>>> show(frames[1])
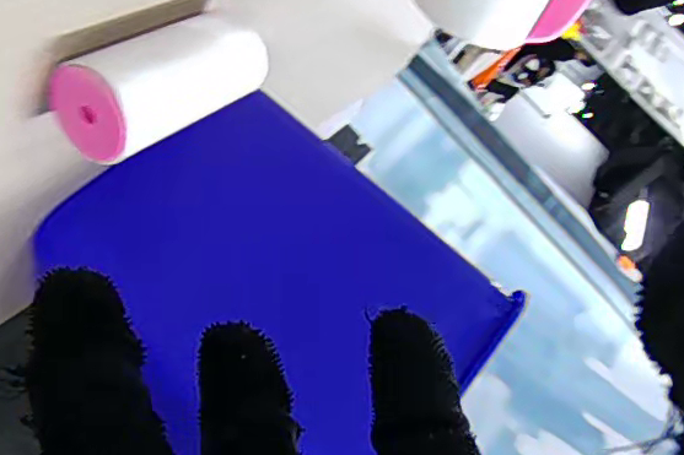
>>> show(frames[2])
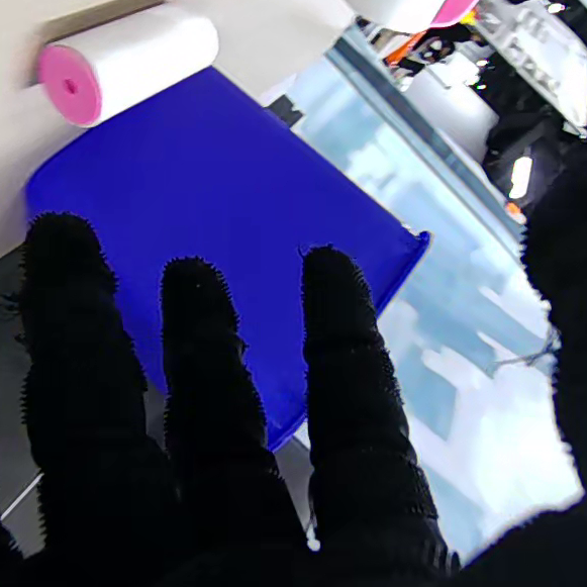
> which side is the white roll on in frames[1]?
left
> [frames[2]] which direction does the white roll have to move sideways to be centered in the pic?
right
